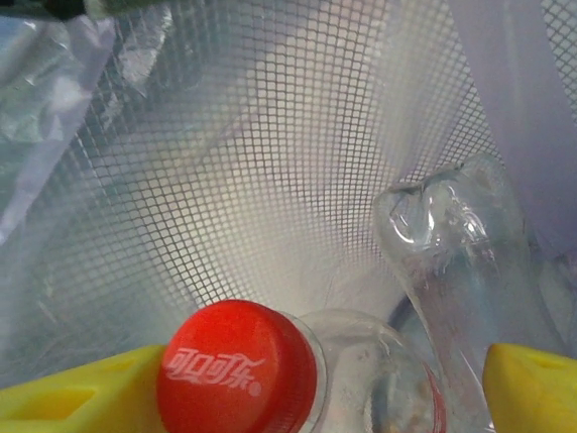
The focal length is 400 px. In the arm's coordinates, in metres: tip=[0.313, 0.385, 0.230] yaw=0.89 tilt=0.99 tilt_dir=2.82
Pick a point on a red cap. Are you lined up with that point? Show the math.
Red cap: at (236, 380)
Going straight down, the gripper lands at: (330, 364)
Gap right in the picture: about -0.007 m
Gap up in the picture: about -0.004 m
Picture right, in the arm's axes = (cos(yaw), sin(yaw)) = (cos(0.89), sin(0.89)) = (0.629, 0.777)
Picture up, in the arm's axes = (-sin(yaw), cos(yaw)) = (-0.777, 0.629)
Move = gap right * picture right + gap up * picture up = -0.007 * (0.629, 0.777) + (-0.004) * (-0.777, 0.629) = (-0.001, -0.008) m
Goal = tip + move = (0.313, 0.385) + (-0.001, -0.008) = (0.312, 0.377) m
Length of the move = sqrt((-0.001)^2 + (-0.008)^2) = 0.008 m
Lined up (within 0.02 m)? 0.008 < 0.02, so yes
